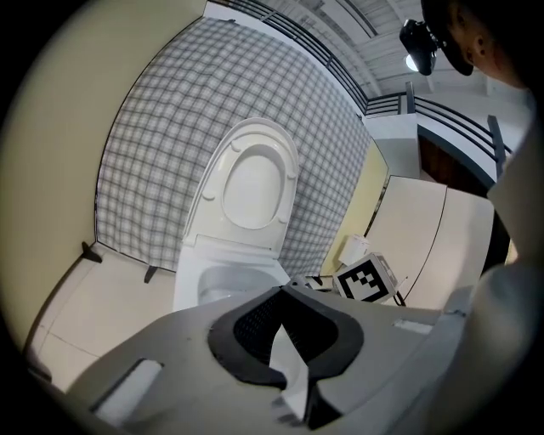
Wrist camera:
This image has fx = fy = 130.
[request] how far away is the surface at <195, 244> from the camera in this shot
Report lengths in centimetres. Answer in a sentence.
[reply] The camera sees the surface at <195, 244> at a depth of 36.7 centimetres.
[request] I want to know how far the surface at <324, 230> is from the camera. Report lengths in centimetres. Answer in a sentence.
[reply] The estimated depth of the surface at <324, 230> from the camera is 113.0 centimetres.
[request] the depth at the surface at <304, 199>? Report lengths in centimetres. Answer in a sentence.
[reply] The surface at <304, 199> lies at roughly 90.8 centimetres from the camera.
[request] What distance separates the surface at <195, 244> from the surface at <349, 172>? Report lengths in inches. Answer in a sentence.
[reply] In the real scene, the surface at <195, 244> and the surface at <349, 172> are separated by 50.4 inches, point to point.
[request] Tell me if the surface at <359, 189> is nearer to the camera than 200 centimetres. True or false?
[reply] True
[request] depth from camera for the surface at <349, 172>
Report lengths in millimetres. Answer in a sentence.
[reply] From the viewpoint of this photo, the surface at <349, 172> is 1060 millimetres away.
